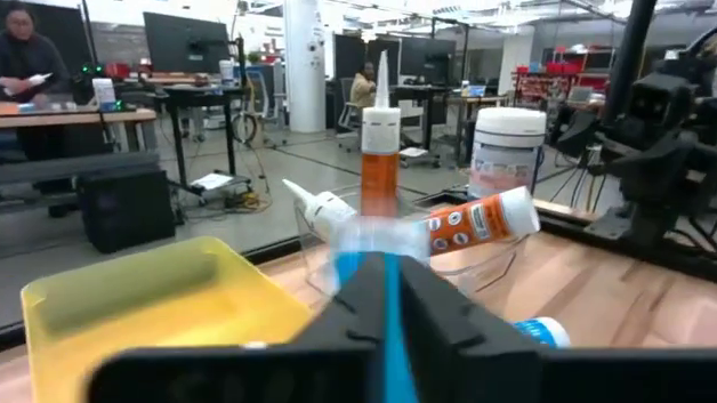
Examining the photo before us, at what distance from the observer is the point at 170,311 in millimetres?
419

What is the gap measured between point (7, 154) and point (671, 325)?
3385 millimetres

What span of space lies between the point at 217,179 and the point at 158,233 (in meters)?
0.96

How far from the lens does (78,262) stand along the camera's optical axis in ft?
7.18

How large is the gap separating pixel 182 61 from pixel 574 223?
312.2 cm

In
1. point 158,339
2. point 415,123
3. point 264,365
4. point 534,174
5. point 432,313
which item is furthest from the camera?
point 415,123

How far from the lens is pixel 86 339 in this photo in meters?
0.38

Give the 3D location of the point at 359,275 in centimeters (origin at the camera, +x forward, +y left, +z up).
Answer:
(8.8, 0.0, -1.8)

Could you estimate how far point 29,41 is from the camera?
2.63 m

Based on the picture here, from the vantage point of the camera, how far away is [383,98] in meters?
0.47

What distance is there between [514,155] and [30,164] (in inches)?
107.83

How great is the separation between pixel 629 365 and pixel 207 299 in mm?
463

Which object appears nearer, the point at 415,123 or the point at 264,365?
the point at 264,365

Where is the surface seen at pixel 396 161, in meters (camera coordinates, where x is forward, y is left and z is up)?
(0.493, -0.051, 0.053)

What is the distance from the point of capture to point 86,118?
229.9cm

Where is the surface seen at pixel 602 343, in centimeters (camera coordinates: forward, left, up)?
(39.0, -26.2, -15.2)

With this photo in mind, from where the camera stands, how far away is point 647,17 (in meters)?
0.78

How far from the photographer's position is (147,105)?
2866 mm

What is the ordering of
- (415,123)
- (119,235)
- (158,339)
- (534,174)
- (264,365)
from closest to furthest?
(264,365) → (158,339) → (534,174) → (119,235) → (415,123)

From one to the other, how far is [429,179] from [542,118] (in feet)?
11.18

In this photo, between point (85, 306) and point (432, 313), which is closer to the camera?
point (432, 313)

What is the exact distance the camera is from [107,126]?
8.312 feet
